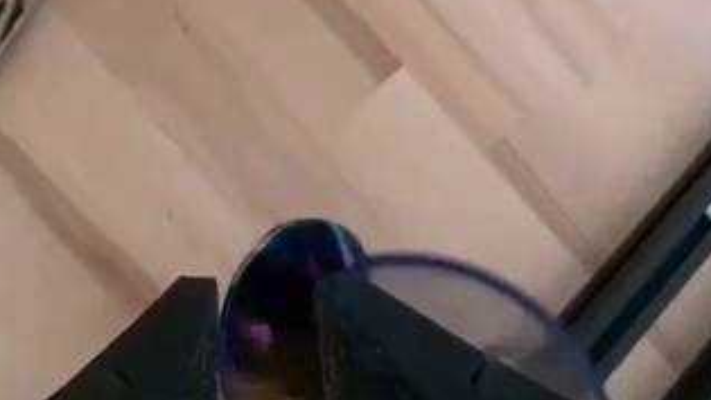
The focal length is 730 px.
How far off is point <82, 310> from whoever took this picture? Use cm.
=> Around 25.1 cm.
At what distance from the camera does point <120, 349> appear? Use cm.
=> Point <120, 349> sits about 7.5 cm away.
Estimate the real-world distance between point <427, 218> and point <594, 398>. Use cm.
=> My estimate is 9.2 cm.
